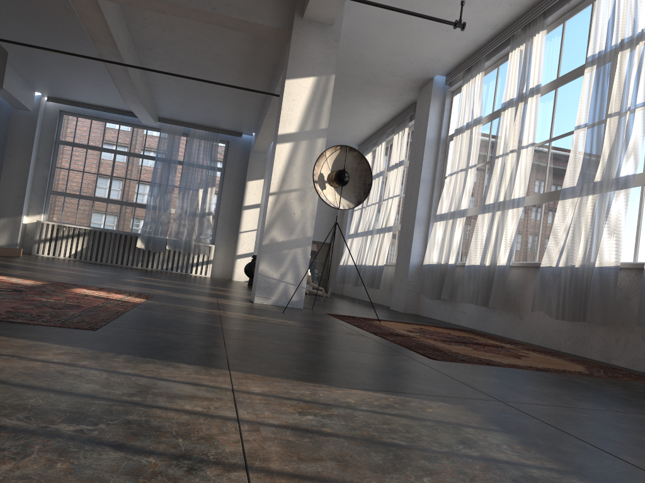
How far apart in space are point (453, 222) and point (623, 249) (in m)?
3.32

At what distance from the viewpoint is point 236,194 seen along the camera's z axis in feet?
50.1

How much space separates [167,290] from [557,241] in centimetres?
439

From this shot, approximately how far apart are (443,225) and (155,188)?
907 centimetres

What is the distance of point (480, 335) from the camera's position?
238 inches

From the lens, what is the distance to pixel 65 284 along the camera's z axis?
5.17m

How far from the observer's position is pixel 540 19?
6672 millimetres

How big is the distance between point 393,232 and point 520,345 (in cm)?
654

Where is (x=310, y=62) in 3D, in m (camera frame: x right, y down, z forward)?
(-0.44, -2.31, 6.74)

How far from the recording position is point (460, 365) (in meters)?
3.28

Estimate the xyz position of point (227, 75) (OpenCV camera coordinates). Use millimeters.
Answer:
(-2266, -3396, 10593)

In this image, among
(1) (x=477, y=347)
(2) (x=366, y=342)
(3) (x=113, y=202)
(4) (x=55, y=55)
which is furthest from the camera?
(3) (x=113, y=202)

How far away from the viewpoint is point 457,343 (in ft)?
15.3

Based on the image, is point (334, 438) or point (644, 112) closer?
point (334, 438)

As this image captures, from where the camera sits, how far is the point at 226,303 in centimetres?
585

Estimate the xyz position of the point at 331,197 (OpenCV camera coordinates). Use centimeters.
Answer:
(-17, -64, 632)

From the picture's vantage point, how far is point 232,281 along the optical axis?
1382 cm

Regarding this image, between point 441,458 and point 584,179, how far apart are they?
14.9 ft

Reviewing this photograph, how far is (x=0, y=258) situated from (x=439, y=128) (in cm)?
775

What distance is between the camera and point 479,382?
2.75m

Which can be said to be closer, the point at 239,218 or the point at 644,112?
the point at 644,112

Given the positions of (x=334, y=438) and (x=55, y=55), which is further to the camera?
(x=55, y=55)

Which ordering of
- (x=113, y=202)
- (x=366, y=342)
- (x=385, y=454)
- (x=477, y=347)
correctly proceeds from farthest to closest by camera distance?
(x=113, y=202), (x=477, y=347), (x=366, y=342), (x=385, y=454)
